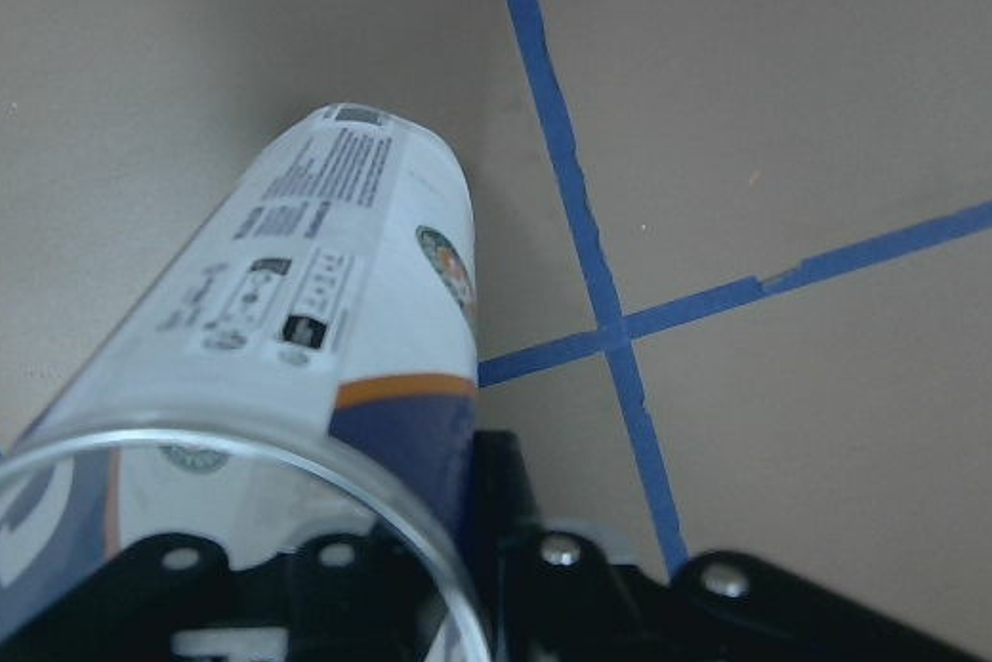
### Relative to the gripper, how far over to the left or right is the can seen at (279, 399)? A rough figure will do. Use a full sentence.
The TCP must translate sideways to align with the can seen at (279, 399), by 3 centimeters to the left.

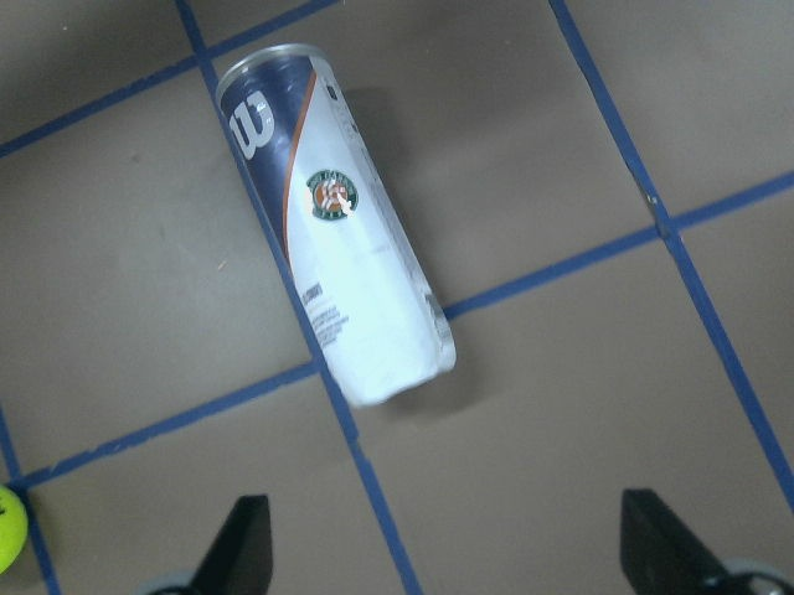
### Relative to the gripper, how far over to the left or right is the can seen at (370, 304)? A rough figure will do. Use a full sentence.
The TCP must translate sideways to align with the can seen at (370, 304), by 3 centimeters to the left.

